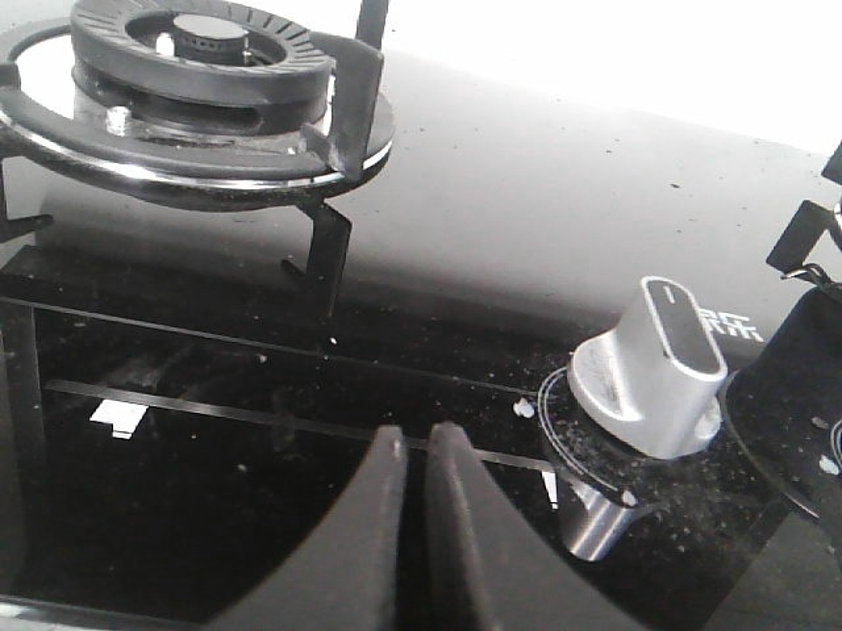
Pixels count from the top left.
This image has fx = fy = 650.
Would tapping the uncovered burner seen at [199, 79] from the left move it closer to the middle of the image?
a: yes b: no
a: yes
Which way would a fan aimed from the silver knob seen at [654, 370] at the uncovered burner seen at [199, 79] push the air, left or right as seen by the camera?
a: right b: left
b: left
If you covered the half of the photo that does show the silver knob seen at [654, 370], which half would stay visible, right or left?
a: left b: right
a: left
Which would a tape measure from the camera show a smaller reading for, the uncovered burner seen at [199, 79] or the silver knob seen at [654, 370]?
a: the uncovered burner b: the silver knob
b: the silver knob
